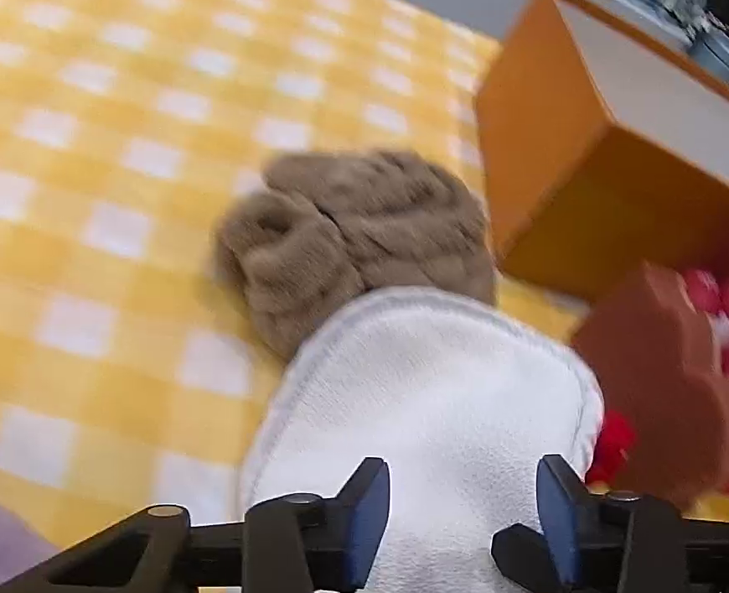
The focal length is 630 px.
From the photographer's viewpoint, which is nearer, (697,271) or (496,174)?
(697,271)

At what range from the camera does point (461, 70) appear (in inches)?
20.25

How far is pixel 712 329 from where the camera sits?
0.891 ft

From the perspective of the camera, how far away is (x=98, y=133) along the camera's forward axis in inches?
12.18

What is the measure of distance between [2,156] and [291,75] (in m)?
0.21

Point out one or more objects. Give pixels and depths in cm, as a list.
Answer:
- orange box (594,180): 30.2 cm
- yellow checked tablecloth (7,115): 29.4 cm
- brown sponge (669,382): 26.1 cm

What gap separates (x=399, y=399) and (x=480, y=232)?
0.12 meters

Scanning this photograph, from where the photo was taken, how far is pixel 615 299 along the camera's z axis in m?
0.31

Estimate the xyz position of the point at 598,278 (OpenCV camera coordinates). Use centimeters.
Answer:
(13.8, -1.2, 35.2)

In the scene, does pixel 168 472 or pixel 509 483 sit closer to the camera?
pixel 509 483

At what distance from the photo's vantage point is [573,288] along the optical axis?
36.2 centimetres

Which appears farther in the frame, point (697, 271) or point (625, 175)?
point (697, 271)

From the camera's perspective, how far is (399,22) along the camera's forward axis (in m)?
0.53

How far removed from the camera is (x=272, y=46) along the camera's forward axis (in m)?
0.42

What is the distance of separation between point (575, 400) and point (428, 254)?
95 millimetres

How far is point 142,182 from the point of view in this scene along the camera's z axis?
0.30m

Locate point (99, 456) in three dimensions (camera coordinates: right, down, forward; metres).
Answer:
(-0.098, 0.056, 0.208)

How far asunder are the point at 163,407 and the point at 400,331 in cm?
9.6
